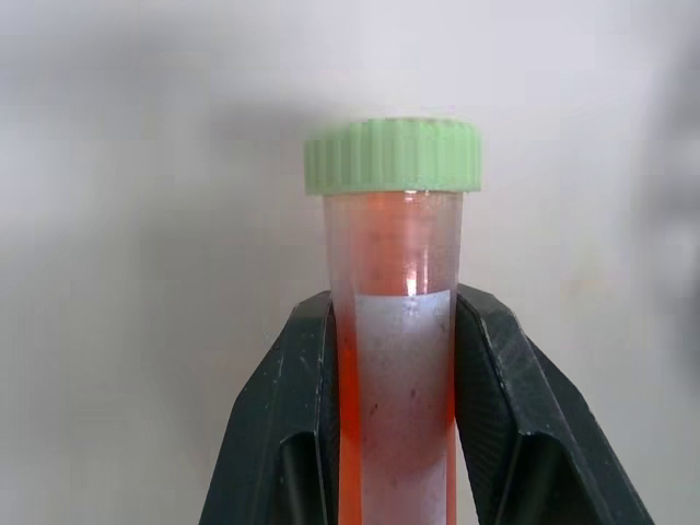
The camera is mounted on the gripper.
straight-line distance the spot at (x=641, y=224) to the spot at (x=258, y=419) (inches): 5.9
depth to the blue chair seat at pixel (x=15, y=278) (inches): not in this picture
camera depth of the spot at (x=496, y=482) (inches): 2.5
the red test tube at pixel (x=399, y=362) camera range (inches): 3.0
